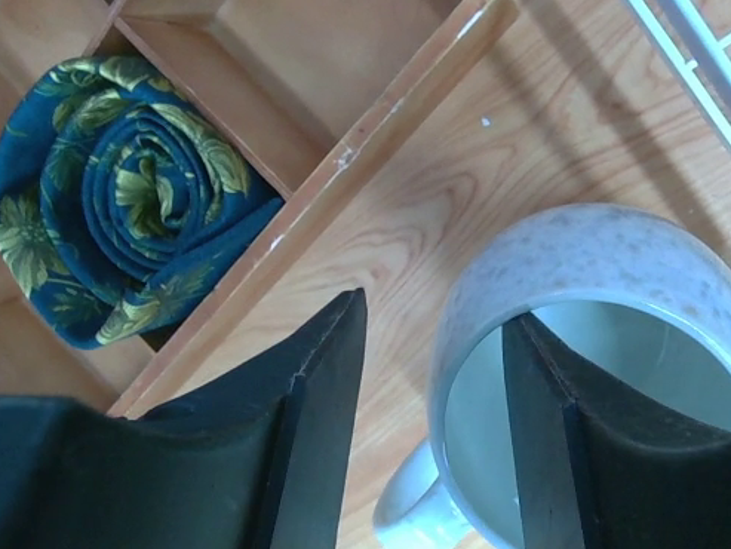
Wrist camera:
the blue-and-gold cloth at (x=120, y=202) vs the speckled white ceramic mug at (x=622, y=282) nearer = the speckled white ceramic mug
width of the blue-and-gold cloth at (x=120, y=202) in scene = 84 millimeters
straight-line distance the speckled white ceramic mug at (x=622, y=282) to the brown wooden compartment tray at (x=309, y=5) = 153 millimeters
